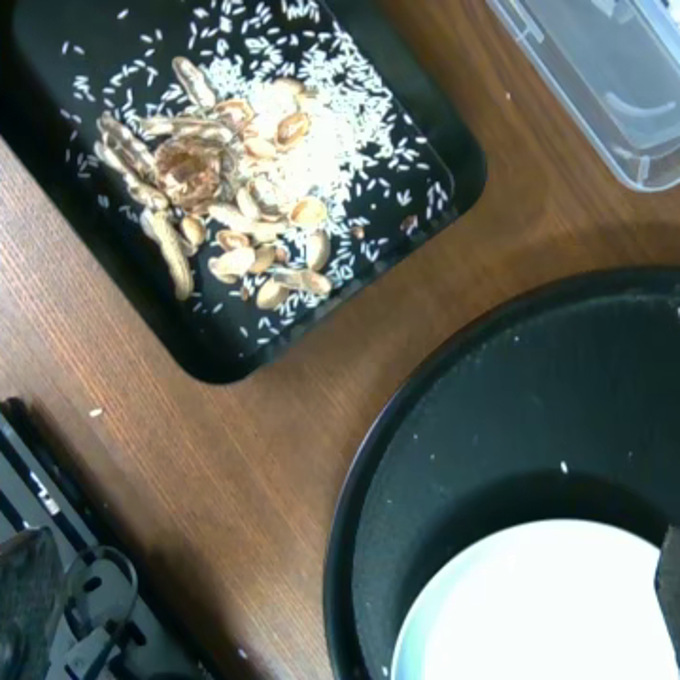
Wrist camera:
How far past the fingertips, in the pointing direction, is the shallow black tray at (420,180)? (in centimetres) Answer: 28.0 cm more.
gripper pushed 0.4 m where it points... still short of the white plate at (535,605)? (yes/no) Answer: no
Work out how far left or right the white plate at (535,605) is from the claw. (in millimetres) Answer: 99 mm right.
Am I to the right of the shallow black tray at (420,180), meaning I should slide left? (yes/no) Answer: no
